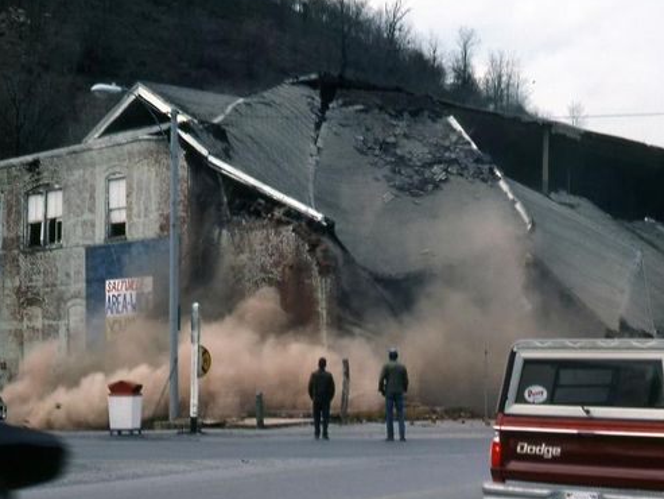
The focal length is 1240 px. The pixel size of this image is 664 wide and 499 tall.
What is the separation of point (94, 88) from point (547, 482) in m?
22.0

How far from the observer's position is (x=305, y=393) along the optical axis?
120 ft

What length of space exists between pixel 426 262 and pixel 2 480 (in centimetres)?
2810

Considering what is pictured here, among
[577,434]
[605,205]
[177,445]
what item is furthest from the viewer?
[605,205]

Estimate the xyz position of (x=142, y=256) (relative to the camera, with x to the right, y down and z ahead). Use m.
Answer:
(-6.35, 0.25, 41.56)

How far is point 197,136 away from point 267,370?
332 inches

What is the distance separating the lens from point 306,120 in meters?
44.9

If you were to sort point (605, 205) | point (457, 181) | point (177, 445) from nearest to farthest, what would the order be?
point (177, 445) → point (457, 181) → point (605, 205)

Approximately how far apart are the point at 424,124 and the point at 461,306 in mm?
9101

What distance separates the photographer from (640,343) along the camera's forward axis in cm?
1068

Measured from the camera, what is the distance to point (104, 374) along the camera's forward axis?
40258mm

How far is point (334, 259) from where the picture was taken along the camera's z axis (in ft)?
125

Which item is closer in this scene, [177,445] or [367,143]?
[177,445]

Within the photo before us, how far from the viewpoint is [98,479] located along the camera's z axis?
18.4 metres

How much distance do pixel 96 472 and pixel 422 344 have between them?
20.7 metres

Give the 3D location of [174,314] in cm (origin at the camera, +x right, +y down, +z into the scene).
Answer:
(-409, 169, 3219)

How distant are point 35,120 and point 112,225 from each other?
37233mm

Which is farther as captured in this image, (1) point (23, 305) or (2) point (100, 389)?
(1) point (23, 305)

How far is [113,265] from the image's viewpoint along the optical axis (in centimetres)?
4243

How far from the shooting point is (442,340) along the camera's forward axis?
130 feet

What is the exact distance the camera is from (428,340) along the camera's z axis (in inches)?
1545

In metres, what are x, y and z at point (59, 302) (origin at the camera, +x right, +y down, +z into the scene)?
(-9.70, 1.90, 44.35)

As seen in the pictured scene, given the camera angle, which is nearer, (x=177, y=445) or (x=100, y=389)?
(x=177, y=445)
